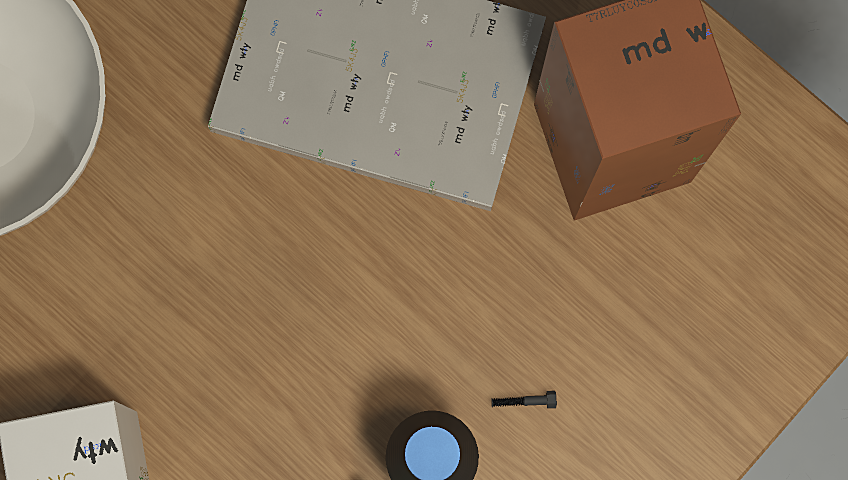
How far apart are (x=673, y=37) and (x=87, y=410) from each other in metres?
0.386

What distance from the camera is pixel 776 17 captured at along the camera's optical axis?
6.683ft

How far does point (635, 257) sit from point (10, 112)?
39.7cm

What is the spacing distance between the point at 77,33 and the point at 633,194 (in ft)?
1.149

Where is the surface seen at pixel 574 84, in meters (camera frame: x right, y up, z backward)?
(0.079, 0.082, -1.059)

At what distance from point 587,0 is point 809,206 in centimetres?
18.9

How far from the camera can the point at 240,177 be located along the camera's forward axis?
1250 millimetres

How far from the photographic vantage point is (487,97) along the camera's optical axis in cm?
124.0

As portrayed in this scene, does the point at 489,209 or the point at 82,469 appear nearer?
the point at 82,469

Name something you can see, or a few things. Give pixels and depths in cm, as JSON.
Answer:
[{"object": "bolt", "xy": [528, 400], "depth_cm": 122.2}, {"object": "book", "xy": [383, 88], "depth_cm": 124.1}]

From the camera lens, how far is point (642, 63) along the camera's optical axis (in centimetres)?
105.4

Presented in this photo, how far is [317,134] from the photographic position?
1237 mm

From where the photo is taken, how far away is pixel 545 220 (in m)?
1.246

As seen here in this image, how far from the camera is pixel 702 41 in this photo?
105.5 centimetres

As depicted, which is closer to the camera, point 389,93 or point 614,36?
point 614,36

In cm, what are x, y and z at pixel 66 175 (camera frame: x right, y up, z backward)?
(-21.6, 3.9, -121.7)

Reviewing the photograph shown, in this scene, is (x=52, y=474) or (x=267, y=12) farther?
(x=267, y=12)

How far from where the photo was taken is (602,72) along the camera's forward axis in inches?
41.45
